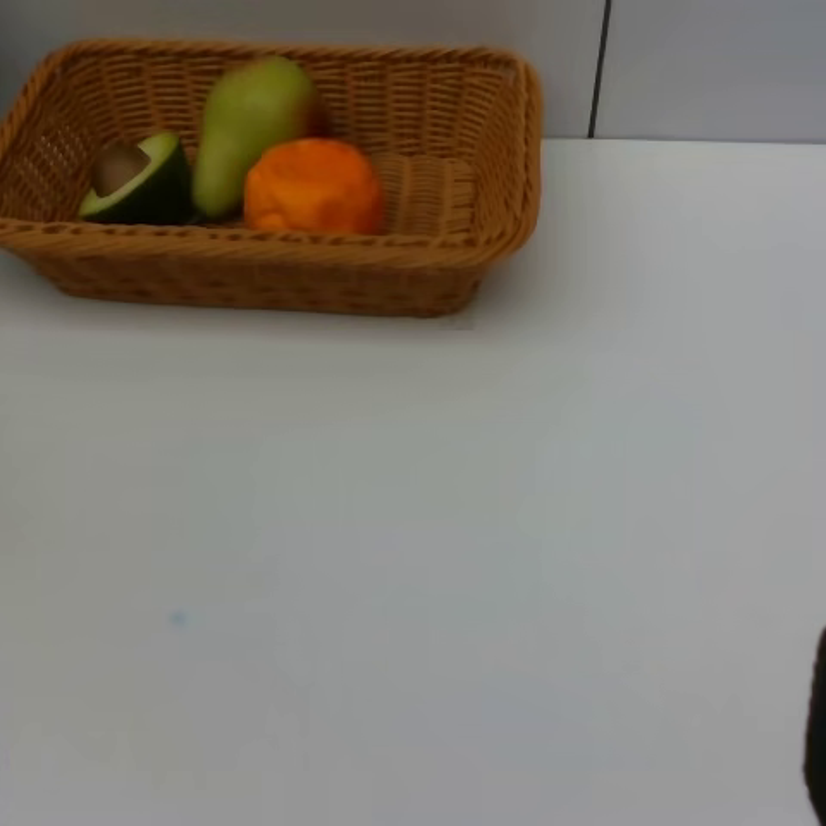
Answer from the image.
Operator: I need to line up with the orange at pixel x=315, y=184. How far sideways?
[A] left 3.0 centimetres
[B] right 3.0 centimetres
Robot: A
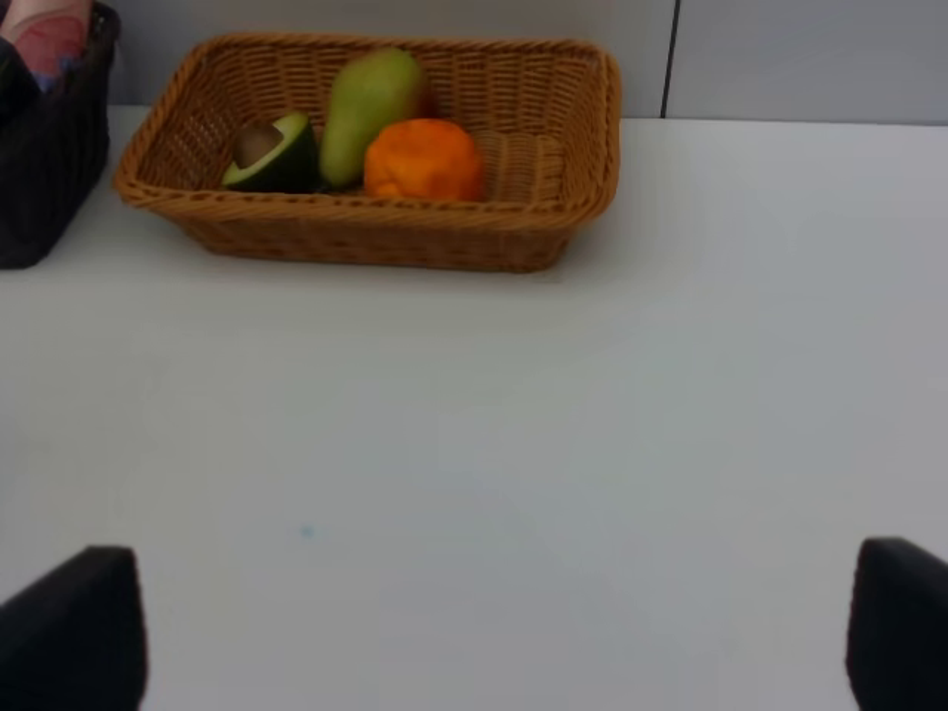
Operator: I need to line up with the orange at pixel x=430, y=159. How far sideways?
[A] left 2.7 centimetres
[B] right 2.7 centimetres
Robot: A
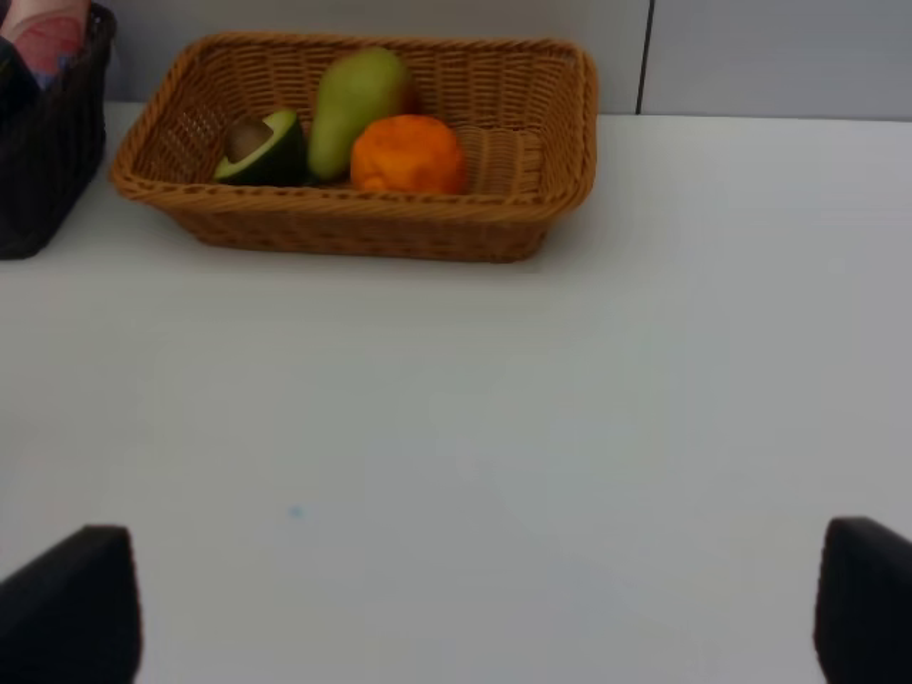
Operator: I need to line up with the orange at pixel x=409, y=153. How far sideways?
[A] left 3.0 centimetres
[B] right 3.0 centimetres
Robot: A
